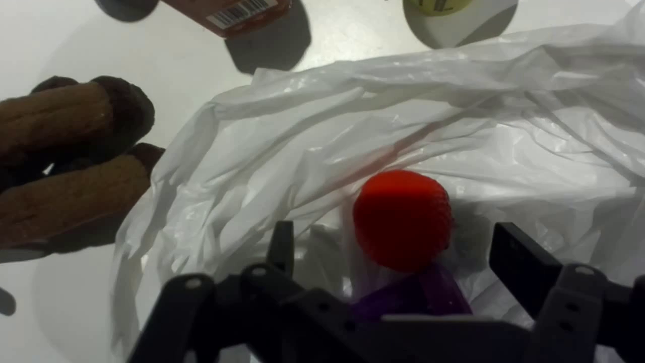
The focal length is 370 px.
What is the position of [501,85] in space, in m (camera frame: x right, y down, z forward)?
(0.065, -0.036, 0.135)

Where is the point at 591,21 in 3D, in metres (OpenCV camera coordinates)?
(0.122, -0.074, 0.169)

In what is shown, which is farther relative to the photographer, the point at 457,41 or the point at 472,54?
the point at 457,41

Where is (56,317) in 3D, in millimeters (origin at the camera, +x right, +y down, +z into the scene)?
(-174, 87, 241)

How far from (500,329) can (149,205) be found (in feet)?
0.503

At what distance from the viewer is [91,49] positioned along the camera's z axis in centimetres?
21.5

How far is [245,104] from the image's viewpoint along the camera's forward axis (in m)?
0.162

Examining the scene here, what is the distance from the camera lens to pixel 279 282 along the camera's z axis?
10.9cm

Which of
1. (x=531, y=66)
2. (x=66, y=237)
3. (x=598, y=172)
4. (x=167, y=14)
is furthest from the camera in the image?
(x=66, y=237)

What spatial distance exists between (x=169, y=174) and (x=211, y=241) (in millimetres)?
38

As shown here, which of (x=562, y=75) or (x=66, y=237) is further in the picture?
(x=66, y=237)

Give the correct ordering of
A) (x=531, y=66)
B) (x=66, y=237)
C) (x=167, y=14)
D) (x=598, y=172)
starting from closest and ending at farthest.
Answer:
(x=531, y=66) < (x=598, y=172) < (x=167, y=14) < (x=66, y=237)

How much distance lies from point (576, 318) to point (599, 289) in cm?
2.8

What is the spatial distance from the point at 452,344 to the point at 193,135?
13.5cm

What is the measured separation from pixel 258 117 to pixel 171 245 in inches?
2.98

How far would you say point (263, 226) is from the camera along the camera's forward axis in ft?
0.613

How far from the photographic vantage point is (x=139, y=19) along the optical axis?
207 millimetres

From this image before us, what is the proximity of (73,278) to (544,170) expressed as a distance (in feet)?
0.912

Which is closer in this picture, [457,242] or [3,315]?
[457,242]

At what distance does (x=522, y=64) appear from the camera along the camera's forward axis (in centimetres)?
12.9

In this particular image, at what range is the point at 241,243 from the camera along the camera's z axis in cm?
18.8

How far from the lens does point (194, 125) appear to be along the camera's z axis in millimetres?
166

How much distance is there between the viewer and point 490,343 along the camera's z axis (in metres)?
0.088
